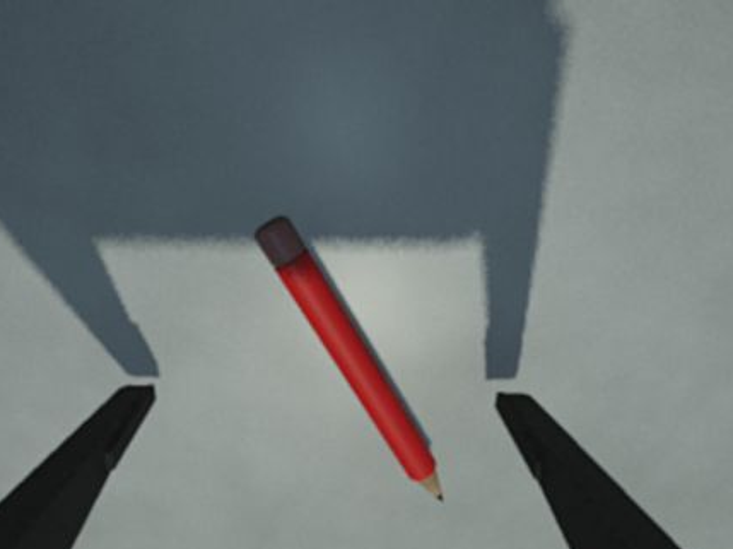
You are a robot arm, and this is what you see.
Please give the horizontal and the vertical move that line up the jaws with the pen. [centimetres]
Right 0.5 centimeters, up 1.4 centimeters.
